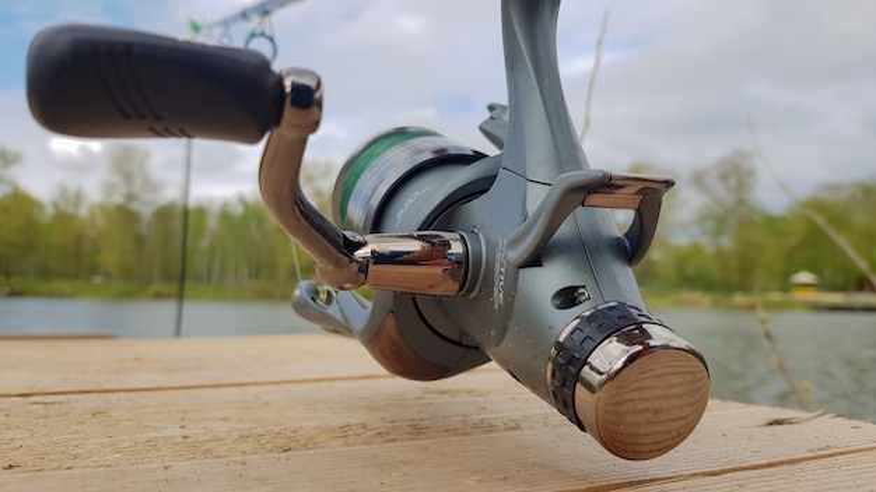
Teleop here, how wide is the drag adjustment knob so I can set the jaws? roughly 3.0 cm
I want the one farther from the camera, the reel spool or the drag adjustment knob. the reel spool
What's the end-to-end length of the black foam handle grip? roughly 4.1 cm
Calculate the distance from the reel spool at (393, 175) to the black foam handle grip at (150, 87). roughly 11.0 cm
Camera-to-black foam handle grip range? roughly 19.5 cm
